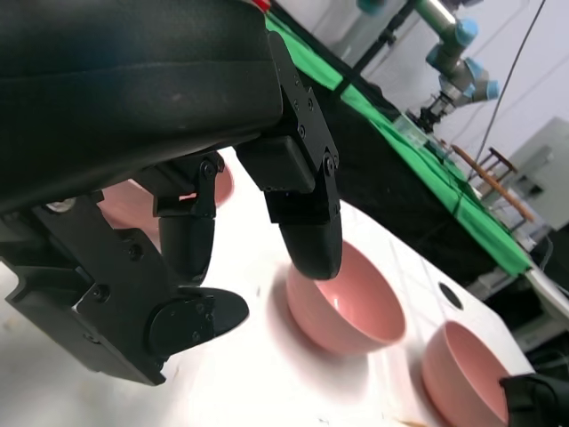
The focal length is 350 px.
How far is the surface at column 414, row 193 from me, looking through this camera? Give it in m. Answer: Around 0.974 m.
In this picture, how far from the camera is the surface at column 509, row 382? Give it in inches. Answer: Around 14.2 in.
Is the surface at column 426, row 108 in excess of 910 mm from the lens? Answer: Yes.
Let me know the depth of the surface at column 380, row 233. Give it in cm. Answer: Around 63.5 cm.
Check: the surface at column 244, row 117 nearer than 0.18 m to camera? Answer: Yes.
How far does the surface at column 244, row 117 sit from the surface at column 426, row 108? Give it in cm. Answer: Around 139.3 cm.
